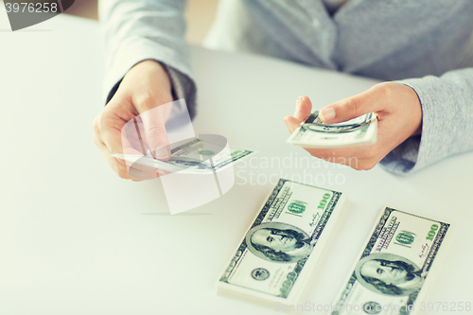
What would the money held in hand @ (193,157) measure tip to tip? Tell me briefly.
Somewhere around 5.7 inches.
camera to the money held in hand @ (193,157) distance pls
Answer in a sentence.
The money held in hand @ (193,157) sits about 22.6 inches away.
